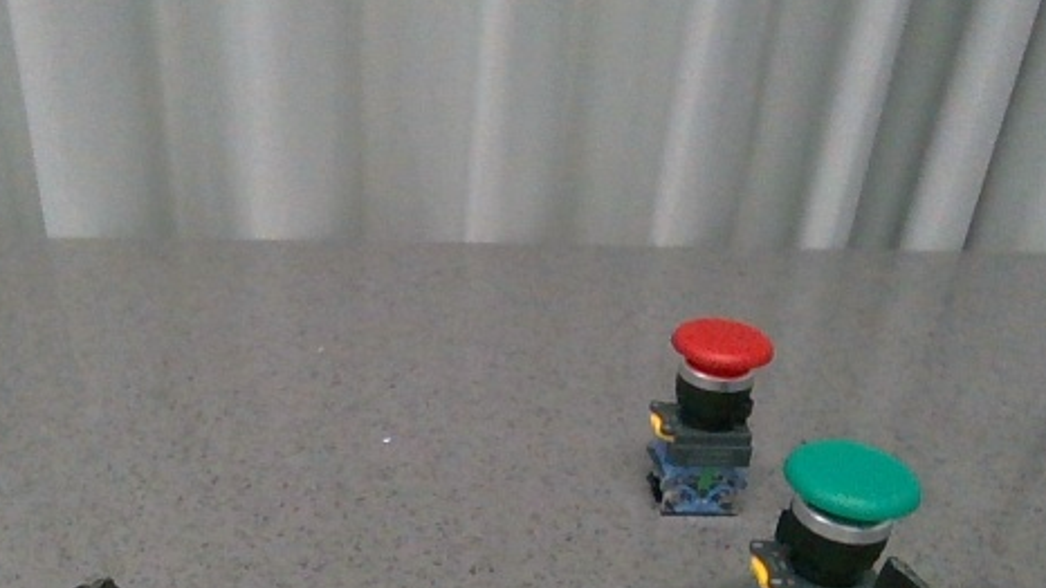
> As seen in the photo, which lies farther from the camera: the green button located at (x=849, y=479) or the red-capped button located at (x=719, y=348)?
I think the red-capped button.
> Tell me how wide the red-capped button located at (x=719, y=348) is.
Best guess: 1.4 inches.
> How far is the green button located at (x=849, y=479) away from the red-capped button located at (x=719, y=348)?
They're about 3.4 inches apart.
